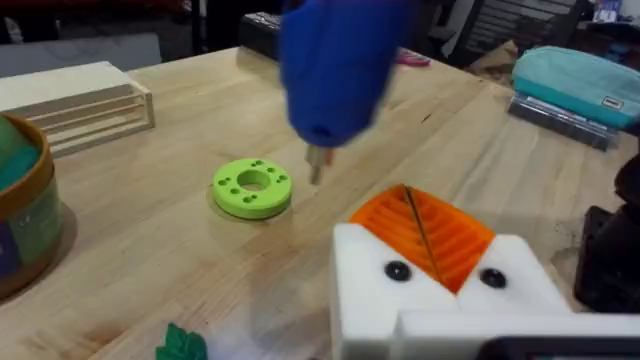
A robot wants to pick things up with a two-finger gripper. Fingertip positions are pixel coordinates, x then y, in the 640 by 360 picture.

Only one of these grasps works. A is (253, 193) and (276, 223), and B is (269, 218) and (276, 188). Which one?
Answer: A

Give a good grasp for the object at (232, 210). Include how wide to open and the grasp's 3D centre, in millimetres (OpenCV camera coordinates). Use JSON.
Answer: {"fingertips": [[250, 188], [250, 233]], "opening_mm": 70, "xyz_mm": [-72, 28, 393]}

